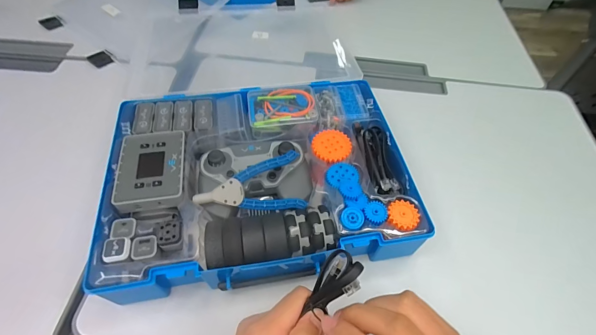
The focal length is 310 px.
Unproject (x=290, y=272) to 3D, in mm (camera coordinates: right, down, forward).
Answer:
(-9, 116, 344)

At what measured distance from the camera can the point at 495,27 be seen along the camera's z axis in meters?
0.676

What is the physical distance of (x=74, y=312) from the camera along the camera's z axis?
34.0 cm

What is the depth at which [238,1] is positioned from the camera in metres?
0.662

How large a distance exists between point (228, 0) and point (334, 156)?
461mm

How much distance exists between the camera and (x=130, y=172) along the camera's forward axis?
1.209 ft

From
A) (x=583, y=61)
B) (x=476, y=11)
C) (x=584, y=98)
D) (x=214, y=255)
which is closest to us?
(x=214, y=255)

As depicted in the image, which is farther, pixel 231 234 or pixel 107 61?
pixel 107 61

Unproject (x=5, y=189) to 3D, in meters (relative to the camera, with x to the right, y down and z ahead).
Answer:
(-0.417, 0.031, 0.443)

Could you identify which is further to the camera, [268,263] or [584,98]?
[584,98]

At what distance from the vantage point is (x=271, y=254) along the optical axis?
332 mm

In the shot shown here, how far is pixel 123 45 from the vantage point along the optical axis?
0.612 m

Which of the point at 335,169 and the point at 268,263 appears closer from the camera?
the point at 268,263

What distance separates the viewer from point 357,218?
0.344 metres

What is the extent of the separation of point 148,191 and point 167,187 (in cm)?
2.1

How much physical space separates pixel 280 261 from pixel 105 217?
19.5 cm

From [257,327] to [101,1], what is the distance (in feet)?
2.640

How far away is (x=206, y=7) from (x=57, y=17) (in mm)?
343

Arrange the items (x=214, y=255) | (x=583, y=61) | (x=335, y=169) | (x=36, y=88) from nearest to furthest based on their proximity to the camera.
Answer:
(x=214, y=255) → (x=335, y=169) → (x=36, y=88) → (x=583, y=61)

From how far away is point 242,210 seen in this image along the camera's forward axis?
0.416 metres

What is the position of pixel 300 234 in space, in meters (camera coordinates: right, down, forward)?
(0.003, 0.072, 0.333)

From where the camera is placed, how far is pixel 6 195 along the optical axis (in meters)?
0.447

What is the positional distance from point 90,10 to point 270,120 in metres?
0.567
